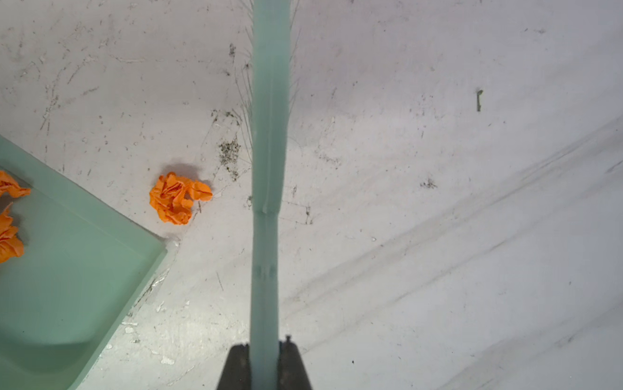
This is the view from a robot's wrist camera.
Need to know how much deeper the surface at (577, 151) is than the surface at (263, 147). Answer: 0.206 metres
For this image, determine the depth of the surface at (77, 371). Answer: 0.203 metres
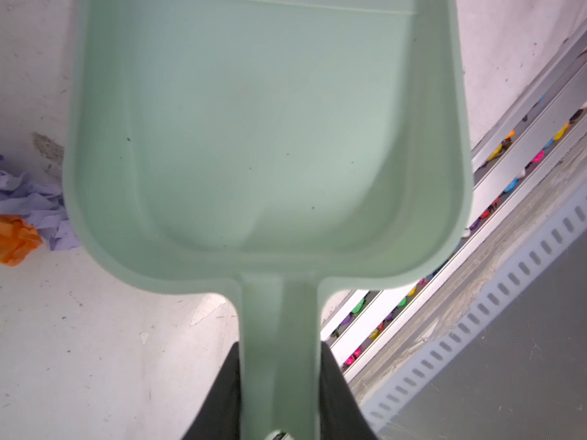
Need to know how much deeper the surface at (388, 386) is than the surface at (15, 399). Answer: 0.075 metres
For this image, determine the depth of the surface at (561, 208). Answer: 0.199 metres
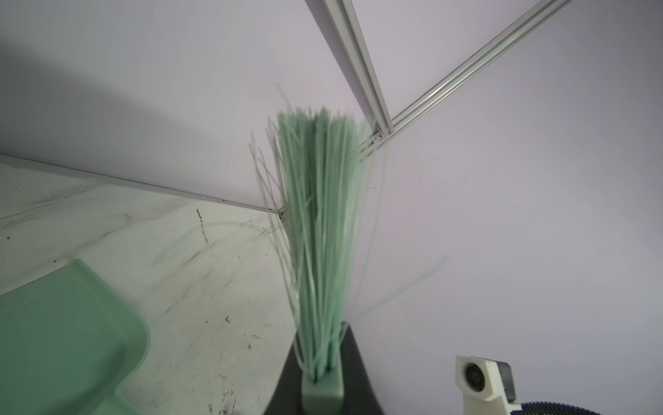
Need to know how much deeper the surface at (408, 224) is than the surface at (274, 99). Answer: 0.221 metres
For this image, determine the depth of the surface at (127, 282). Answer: 0.289 metres
